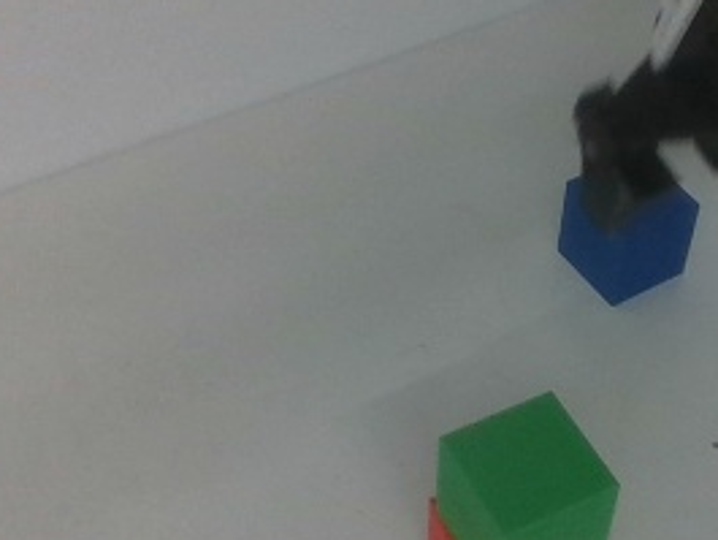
What is the distance between the camera and the surface at [134, 164]? A rough figure will do.
It's 28 inches away.
Distance from the surface at [218, 248] to the surface at [101, 104]? A rough figure will do.
4 inches
What's the straight distance from the surface at [134, 164] over to the surface at [228, 267]? A rough figure will do.
About 4 inches.
From the viewpoint of this shot, is the surface at [228, 267] under 10 inches away?
No
What distance is the surface at [364, 294] from the camera at? A rough figure will do.
Approximately 25 inches.
closer one? the surface at [101, 104] / the surface at [82, 408]
That would be the surface at [82, 408].
what depth is the surface at [218, 248] at
A rough figure will do.
The depth is 26 inches.
Length of the straight line joining the surface at [82, 408] and the surface at [364, 294]? A rough figure will do.
Straight line: 6 inches.
